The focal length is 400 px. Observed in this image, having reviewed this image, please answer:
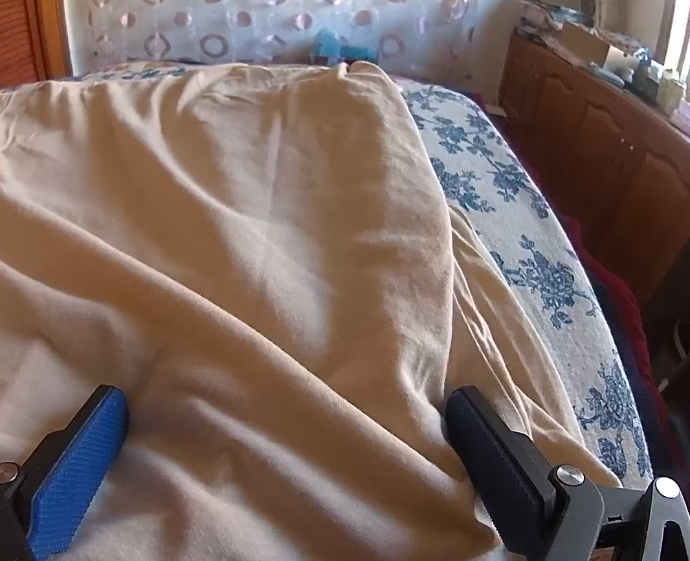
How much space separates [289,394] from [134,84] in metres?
0.291

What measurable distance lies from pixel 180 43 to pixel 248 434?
221.4cm

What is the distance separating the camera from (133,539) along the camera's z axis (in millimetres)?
71

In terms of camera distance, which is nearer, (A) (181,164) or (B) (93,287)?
(B) (93,287)

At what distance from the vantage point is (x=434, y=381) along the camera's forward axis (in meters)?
0.114

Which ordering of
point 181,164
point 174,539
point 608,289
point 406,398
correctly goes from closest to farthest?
point 174,539 → point 406,398 → point 181,164 → point 608,289

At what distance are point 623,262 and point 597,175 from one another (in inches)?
13.24

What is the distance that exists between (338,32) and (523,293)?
2.016 m

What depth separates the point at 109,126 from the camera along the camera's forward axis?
21.8 centimetres

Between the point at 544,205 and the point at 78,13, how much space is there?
7.977 feet

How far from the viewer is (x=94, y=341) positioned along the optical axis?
11.0 centimetres

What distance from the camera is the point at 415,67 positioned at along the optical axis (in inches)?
72.91

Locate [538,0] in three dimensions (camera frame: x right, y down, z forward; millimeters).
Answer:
(1029, -1363, 1455)

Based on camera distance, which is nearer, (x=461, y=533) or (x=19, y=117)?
(x=461, y=533)

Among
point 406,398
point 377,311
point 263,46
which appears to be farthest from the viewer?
point 263,46

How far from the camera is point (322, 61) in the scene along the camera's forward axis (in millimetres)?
1704

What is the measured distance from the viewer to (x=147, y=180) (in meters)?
0.176

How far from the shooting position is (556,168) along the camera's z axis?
1474 millimetres

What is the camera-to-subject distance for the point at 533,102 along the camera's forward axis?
1.620 meters

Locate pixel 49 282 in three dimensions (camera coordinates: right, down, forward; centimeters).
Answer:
(-11.2, 0.1, 12.2)

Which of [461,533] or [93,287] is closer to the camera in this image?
[461,533]

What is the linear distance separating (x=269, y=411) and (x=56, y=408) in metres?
0.066

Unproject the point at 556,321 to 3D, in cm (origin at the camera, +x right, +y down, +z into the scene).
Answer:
(9.7, 1.8, 16.3)
